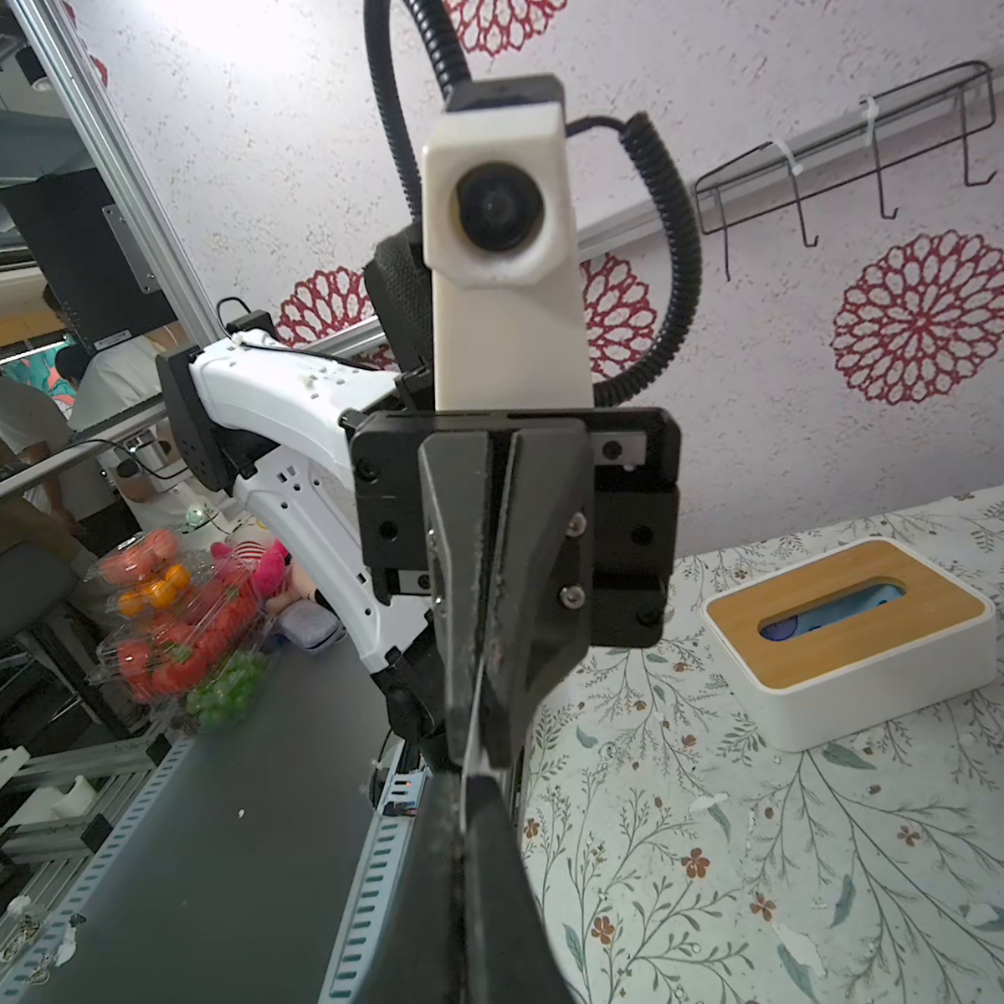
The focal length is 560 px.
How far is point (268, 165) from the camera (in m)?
0.653
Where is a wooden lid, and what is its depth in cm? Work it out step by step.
Location: (934, 604)
Endpoints: (734, 648), (939, 572)
Apparent span = √((939 - 734)² + (648 - 572)²) = 219 px
Actual span ≈ 17.0 cm
Depth = focal length × actual span / apparent span = 560 × 17.0 / 219 = 43.5 cm
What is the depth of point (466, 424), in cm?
16.6
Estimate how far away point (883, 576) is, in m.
0.474
